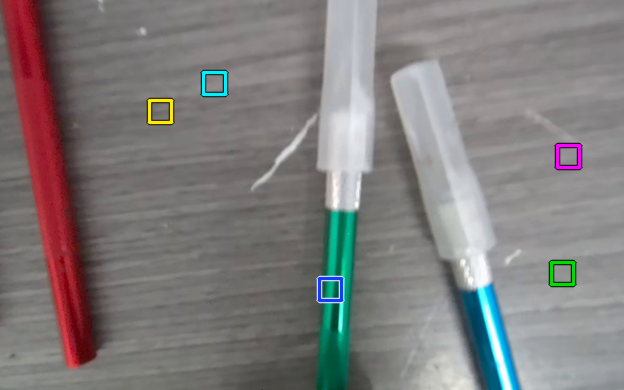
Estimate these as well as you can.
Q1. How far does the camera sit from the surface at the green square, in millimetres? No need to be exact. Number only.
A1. 88

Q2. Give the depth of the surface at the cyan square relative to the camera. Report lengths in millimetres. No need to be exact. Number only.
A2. 85

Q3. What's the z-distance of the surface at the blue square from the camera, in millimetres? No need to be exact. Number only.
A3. 85

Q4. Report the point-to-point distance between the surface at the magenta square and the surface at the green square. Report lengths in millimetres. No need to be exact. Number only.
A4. 26

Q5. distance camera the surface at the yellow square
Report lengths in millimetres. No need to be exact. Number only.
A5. 85

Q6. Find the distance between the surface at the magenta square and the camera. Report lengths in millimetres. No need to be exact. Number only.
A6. 86

